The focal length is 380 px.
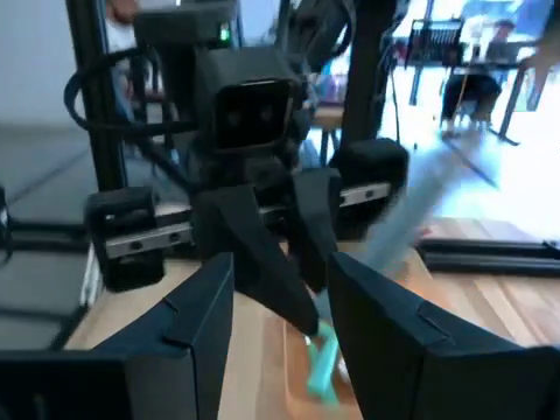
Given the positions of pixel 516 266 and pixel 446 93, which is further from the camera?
pixel 446 93

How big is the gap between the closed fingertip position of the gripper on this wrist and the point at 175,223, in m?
0.11

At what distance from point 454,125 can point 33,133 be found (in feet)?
14.66

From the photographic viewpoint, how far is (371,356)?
81 mm

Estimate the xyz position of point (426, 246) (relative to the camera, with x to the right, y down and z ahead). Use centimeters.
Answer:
(23.5, 5.9, 63.1)

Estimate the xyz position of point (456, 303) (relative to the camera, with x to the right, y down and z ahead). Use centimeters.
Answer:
(23.9, 12.8, 53.2)

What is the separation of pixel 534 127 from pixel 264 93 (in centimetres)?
488.7

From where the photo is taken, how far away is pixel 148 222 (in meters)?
0.19

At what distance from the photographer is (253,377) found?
40.7 centimetres

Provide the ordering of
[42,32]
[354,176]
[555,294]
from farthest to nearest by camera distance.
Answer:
[42,32], [555,294], [354,176]

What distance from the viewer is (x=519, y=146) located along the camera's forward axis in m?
4.01

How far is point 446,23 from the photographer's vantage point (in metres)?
3.81

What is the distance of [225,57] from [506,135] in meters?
4.78

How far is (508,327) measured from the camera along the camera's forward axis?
497 millimetres

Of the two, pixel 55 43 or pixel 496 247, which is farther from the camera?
pixel 55 43

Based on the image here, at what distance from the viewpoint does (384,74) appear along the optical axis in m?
0.48

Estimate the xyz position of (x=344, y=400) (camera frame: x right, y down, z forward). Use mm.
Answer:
(65, 193, 388)

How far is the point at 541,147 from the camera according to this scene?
4.00 m

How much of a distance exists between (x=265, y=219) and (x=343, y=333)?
12.0 centimetres

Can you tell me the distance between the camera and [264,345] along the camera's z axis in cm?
44.8

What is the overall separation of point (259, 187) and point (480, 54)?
180.57 inches

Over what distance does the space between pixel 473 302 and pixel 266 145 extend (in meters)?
0.45

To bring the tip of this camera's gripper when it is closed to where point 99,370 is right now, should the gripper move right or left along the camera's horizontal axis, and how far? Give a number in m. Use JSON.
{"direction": "left", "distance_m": 0.019}

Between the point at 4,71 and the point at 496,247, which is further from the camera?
the point at 4,71

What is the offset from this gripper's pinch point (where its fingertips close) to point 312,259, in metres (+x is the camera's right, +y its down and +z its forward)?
(0.012, 0.005, 0.072)

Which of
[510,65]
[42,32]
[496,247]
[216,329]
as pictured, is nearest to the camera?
[216,329]

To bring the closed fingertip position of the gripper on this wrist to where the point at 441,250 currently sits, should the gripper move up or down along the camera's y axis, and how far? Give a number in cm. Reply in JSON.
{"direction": "down", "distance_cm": 4.6}
